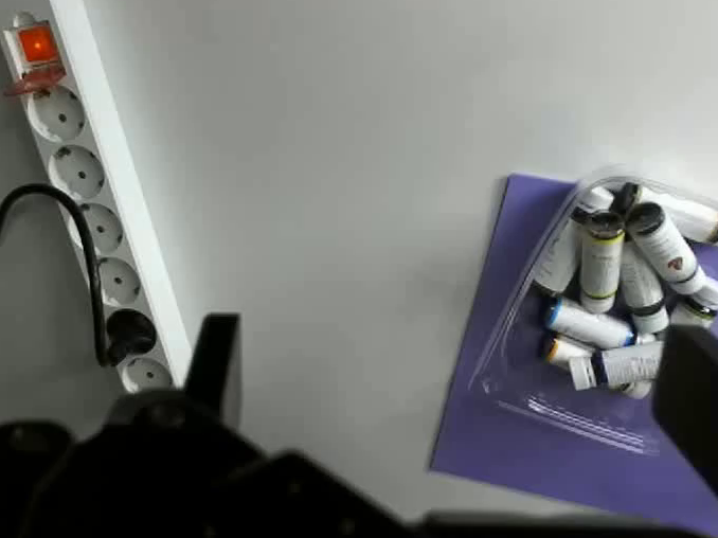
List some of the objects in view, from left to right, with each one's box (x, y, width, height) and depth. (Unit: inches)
black power plug: [105, 309, 52, 57], 22.8 in
small white bottle: [533, 186, 81, 112], 20.5 in
small white bottle: [543, 334, 51, 35], 21.3 in
small white bottle: [545, 298, 90, 50], 20.8 in
small white bottle: [569, 342, 96, 50], 20.4 in
small white bottle: [580, 211, 44, 102], 18.8 in
small white bottle: [620, 241, 49, 94], 20.2 in
small white bottle: [626, 202, 79, 93], 18.6 in

